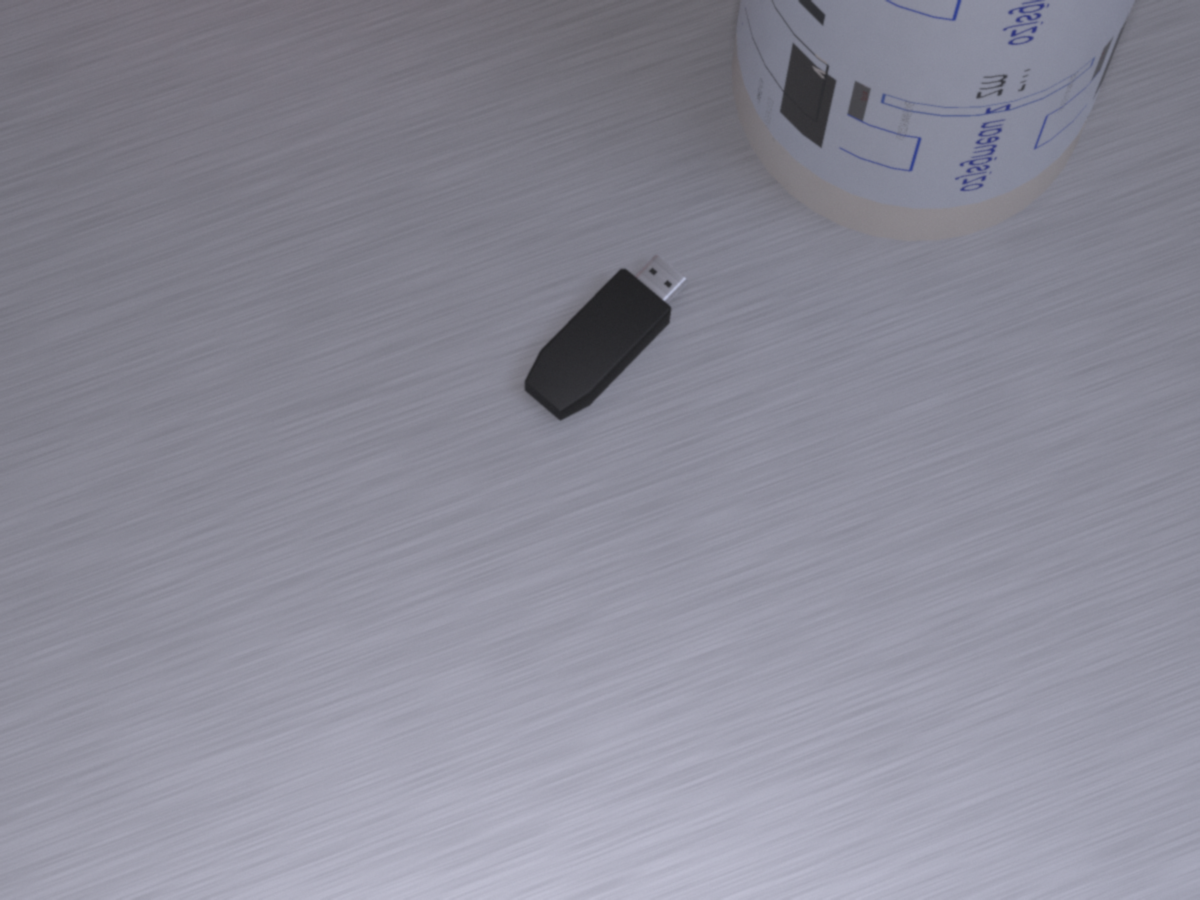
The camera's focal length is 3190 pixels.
| lens-to-plug near x=604, y=338 distance | 58.2cm |
| depth at the point at x=776, y=706 | 56.7cm |
| camera range to the point at x=1148, y=478 | 58.3cm |
| the point at x=926, y=858 observed depth | 55.8cm |
| camera-to-point at x=826, y=66 distance | 54.8cm |
| the point at x=1051, y=40 to the point at x=826, y=66 straight line | 4.1cm |
